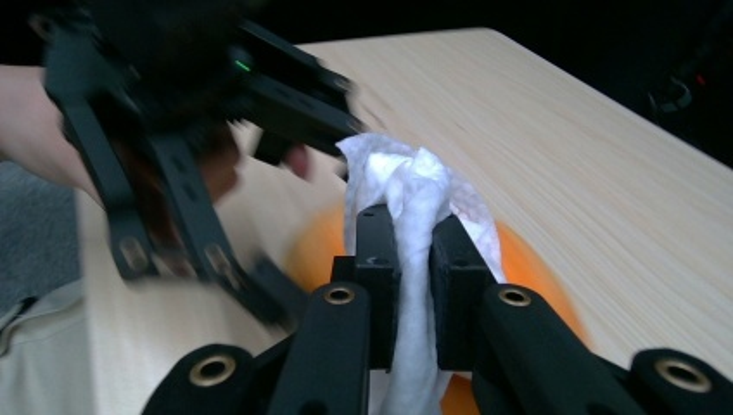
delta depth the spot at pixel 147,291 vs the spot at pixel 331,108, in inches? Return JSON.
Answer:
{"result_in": 2.4}
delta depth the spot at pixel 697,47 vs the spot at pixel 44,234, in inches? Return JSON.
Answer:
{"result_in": 13.2}
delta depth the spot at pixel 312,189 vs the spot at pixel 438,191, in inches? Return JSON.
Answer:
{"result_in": 8.2}
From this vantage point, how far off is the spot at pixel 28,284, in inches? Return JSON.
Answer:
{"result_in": 35.7}
